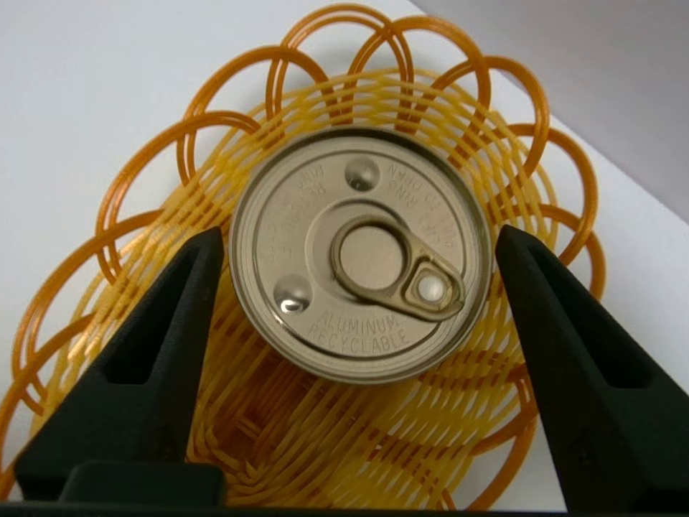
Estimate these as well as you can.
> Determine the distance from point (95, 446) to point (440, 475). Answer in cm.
10.7 centimeters
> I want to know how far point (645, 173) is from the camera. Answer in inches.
7.9 inches
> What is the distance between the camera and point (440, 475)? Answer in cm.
13.9 centimeters
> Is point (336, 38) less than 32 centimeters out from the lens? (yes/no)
yes
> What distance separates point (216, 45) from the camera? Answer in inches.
7.7 inches
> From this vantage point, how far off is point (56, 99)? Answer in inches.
7.1 inches
